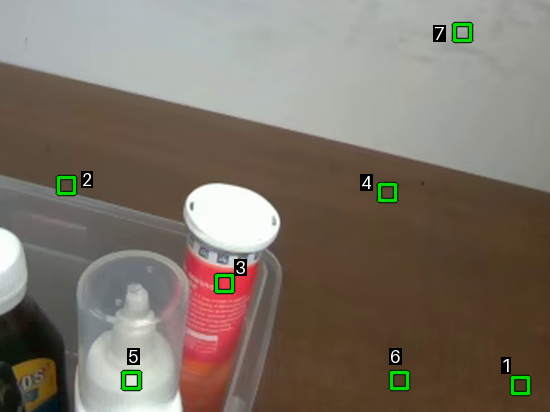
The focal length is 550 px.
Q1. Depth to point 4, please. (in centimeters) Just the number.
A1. 54.7

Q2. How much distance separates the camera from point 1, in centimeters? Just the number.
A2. 35.3

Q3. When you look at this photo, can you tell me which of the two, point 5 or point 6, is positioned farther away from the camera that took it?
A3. point 6

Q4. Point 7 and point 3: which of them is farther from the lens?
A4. point 7

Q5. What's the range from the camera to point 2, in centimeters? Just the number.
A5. 44.9

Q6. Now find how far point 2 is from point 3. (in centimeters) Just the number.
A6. 29.4

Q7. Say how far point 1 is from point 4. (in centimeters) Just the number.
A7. 23.7

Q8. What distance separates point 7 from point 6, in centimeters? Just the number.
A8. 37.7

